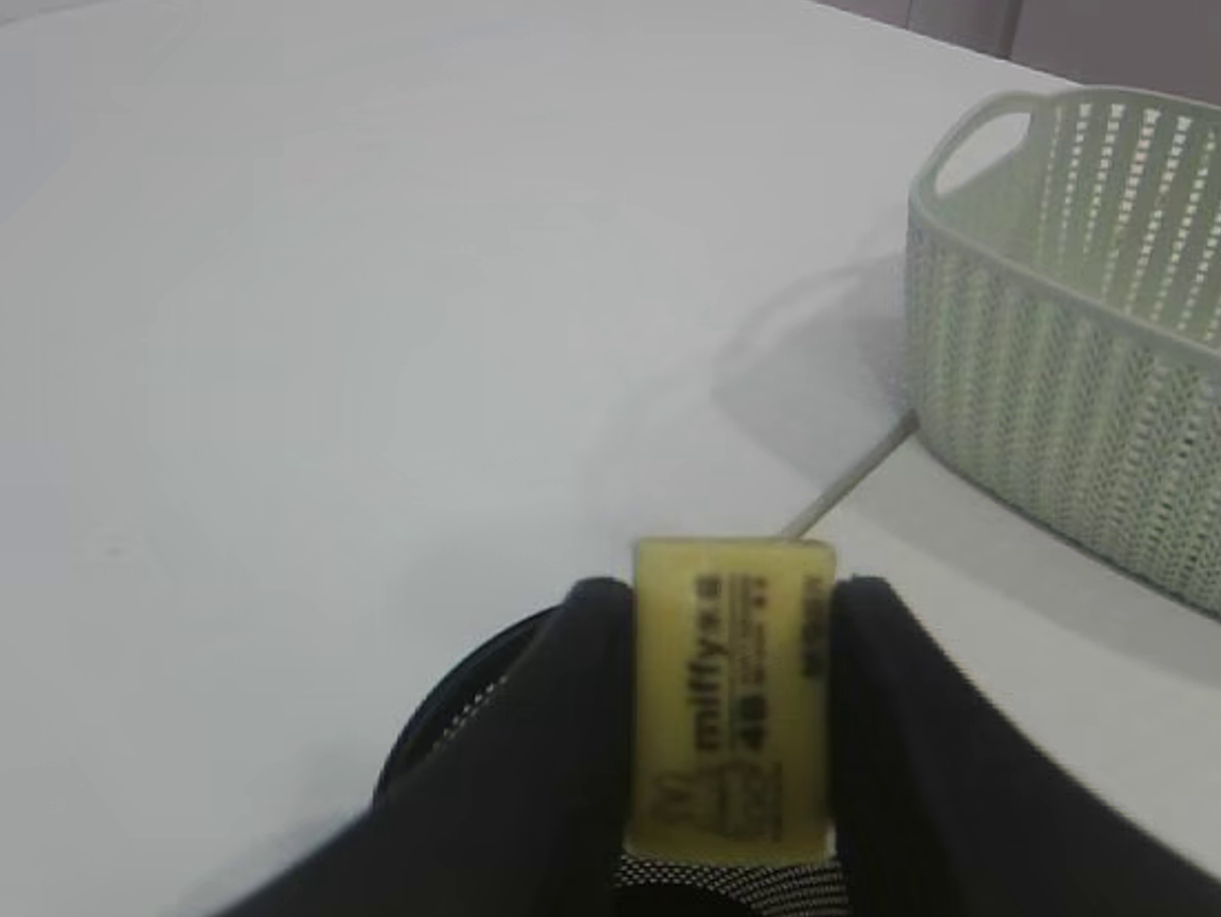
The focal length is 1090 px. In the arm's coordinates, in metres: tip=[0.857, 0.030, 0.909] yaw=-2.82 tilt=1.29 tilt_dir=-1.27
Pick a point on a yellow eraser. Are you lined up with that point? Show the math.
Yellow eraser: at (733, 729)
Where the gripper would land if lowered straight down: (733, 658)
Error right in the picture ≈ 0.000 m
Error up in the picture ≈ -0.012 m
Picture right, in the arm's axes = (cos(yaw), sin(yaw)) = (cos(-2.82), sin(-2.82)) = (-0.949, -0.316)
Picture up, in the arm's axes = (-sin(yaw), cos(yaw)) = (0.316, -0.949)
Move = error right · picture right + error up · picture up = 0.000 · (-0.949, -0.316) + (-0.012) · (0.316, -0.949) = (-0.004, 0.011) m
New position = tip + move = (0.857, 0.030) + (-0.004, 0.011) = (0.853, 0.041) m
Length of the move = √((-0.004)² + 0.011²) = 0.012 m
Lined up (within 0.02 m)? 0.012 < 0.02, so yes
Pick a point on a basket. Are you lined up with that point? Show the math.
Basket: at (1153, 409)
Where the gripper would land if lowered straight down: (733, 658)
Error right in the picture ≈ 0.120 m
Error up in the picture ≈ 0.152 m
Picture right, in the arm's axes = (cos(yaw), sin(yaw)) = (cos(-2.82), sin(-2.82)) = (-0.949, -0.316)
Picture up, in the arm's axes = (-sin(yaw), cos(yaw)) = (0.316, -0.949)
Move = error right · picture right + error up · picture up = 0.120 · (-0.949, -0.316) + 0.152 · (0.316, -0.949) = (-0.066, -0.182) m
New position = tip + move = (0.857, 0.030) + (-0.066, -0.182) = (0.791, -0.152) m
Length of the move = √((-0.066)² + (-0.182)²) = 0.194 m
Lined up (within 0.02 m)? 0.194 ≥ 0.02, so no
